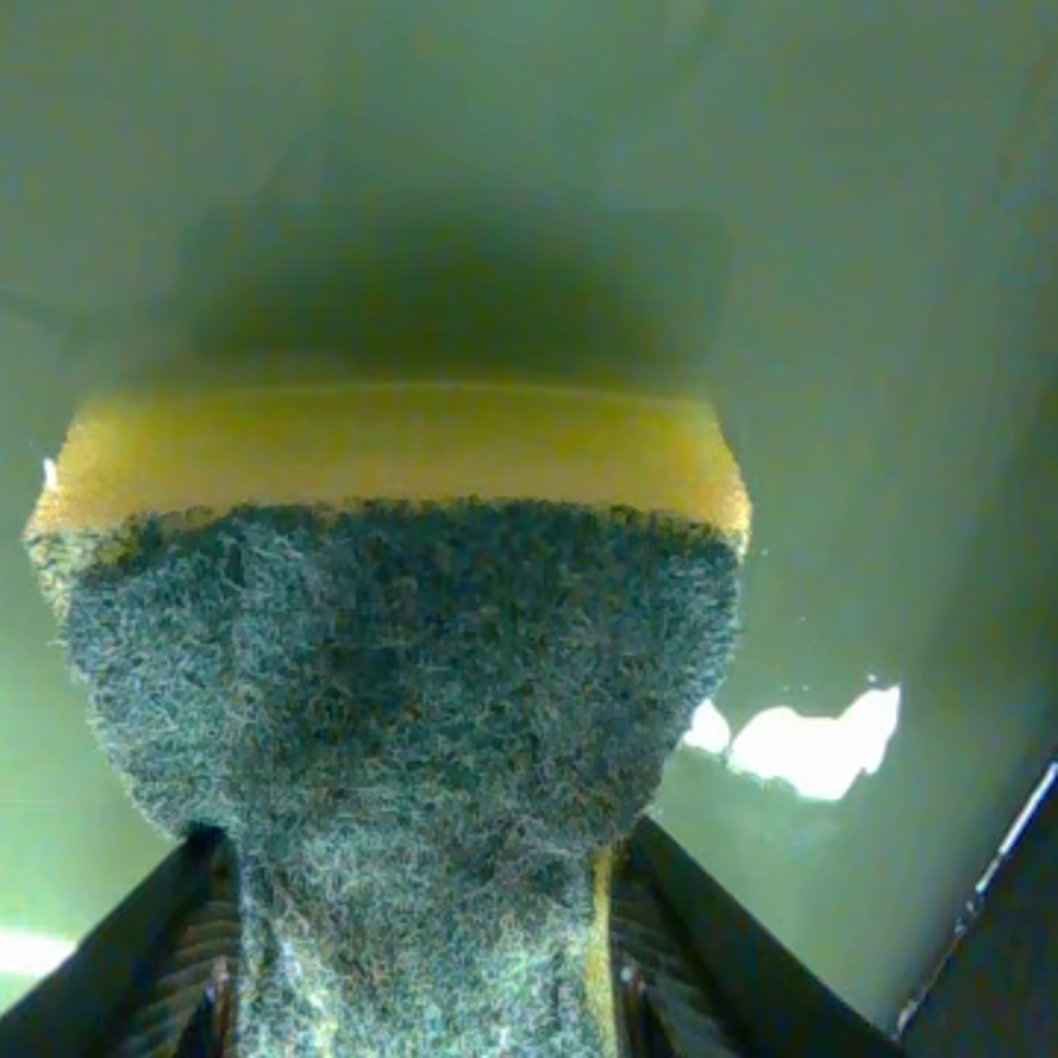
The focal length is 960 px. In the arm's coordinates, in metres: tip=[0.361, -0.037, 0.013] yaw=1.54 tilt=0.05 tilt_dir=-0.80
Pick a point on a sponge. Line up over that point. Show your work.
Sponge: pixel (392, 586)
Where the gripper would land: (427, 868)
Gap right in the picture ≈ -0.002 m
Gap up in the picture ≈ 0.038 m
Picture right, in the arm's axes = (cos(yaw), sin(yaw)) = (cos(1.54), sin(1.54)) = (0.031, 1.000)
Picture up, in the arm's axes = (-sin(yaw), cos(yaw)) = (-1.000, 0.031)
Move = gap right × picture right + gap up × picture up = -0.002 × (0.031, 1.000) + 0.038 × (-1.000, 0.031) = (-0.038, -0.001) m
Target = tip + move = (0.361, -0.037) + (-0.038, -0.001) = (0.323, -0.038) m
Length of the move = √((-0.038)² + (-0.001)²) = 0.038 m
Lined up already (within 0.02 m)? 0.038 ≥ 0.02, so no
